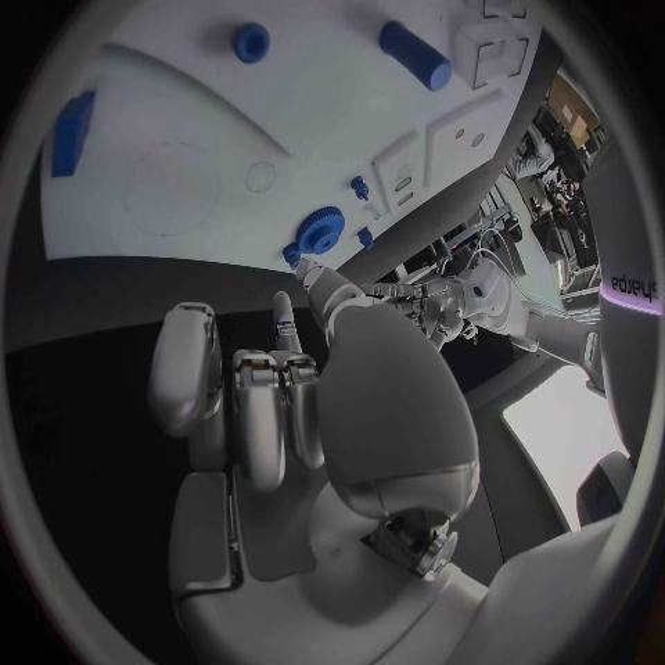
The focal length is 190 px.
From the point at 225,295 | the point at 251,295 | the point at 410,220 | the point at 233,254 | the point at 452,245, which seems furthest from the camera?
the point at 452,245

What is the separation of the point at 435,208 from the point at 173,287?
46.1 centimetres

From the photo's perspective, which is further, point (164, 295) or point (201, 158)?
point (164, 295)

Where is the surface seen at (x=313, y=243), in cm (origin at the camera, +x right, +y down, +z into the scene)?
(-1.5, -8.1, 20.3)

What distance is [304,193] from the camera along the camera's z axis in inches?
5.85

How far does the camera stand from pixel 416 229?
385 mm

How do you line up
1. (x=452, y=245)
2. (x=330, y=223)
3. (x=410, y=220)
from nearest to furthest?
(x=330, y=223), (x=410, y=220), (x=452, y=245)

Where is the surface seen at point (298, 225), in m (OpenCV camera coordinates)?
(-0.031, -0.091, 0.185)

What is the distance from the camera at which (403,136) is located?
128 millimetres

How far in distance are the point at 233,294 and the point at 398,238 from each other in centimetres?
35.6

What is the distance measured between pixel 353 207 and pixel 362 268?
260 millimetres

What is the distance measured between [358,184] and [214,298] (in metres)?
0.205

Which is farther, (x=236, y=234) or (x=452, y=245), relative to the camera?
(x=452, y=245)

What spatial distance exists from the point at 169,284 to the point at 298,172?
0.149 metres

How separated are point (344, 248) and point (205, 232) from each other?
0.221m

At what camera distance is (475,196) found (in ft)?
1.115

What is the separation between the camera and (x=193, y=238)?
119mm

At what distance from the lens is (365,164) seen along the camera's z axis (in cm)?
14.6

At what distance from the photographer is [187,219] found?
10.2 centimetres

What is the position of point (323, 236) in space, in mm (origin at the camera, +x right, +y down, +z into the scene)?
(-4, -86, 198)

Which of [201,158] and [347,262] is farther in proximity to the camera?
[347,262]

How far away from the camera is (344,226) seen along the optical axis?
213 millimetres

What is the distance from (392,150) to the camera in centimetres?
13.7
